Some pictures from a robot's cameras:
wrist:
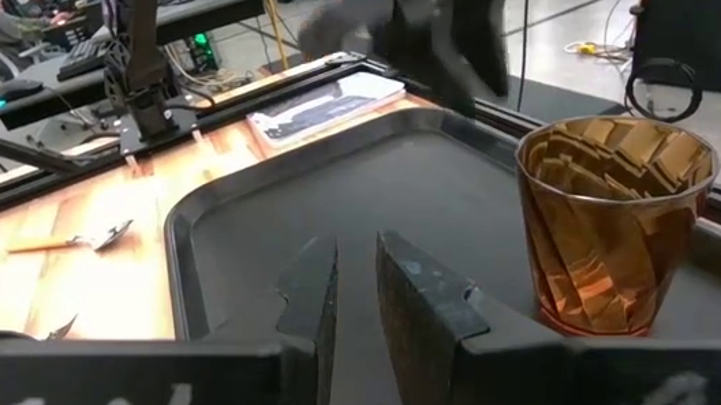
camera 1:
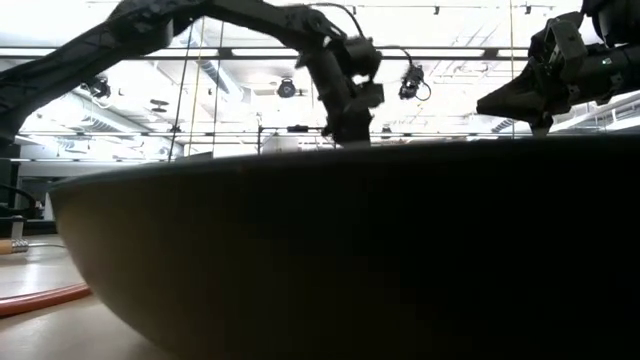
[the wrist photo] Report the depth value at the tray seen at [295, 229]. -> 0.450 m
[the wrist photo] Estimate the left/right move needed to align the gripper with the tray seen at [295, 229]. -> Left 0.035 m
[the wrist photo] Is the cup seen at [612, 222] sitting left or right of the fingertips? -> Right
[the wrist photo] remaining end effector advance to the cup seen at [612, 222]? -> 0.095 m
